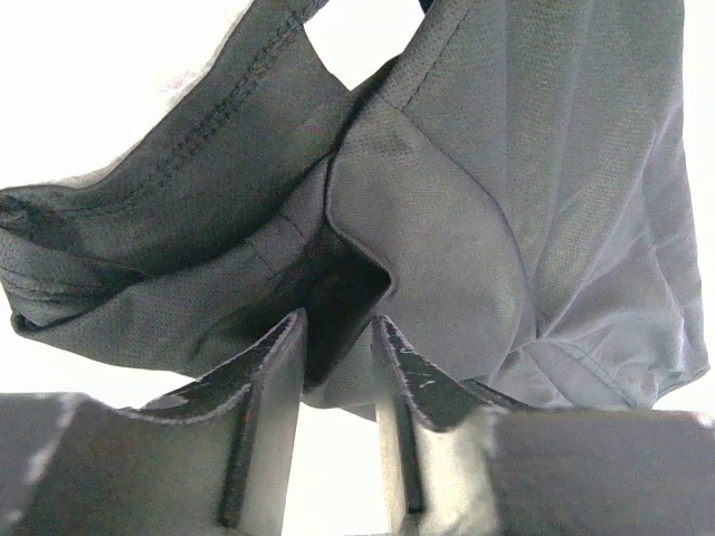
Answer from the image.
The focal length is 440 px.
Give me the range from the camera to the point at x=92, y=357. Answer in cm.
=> 12.6 centimetres
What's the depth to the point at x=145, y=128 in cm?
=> 11.7 centimetres
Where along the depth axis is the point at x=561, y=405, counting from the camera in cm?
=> 35.1 centimetres
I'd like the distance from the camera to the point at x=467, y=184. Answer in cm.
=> 15.8 centimetres
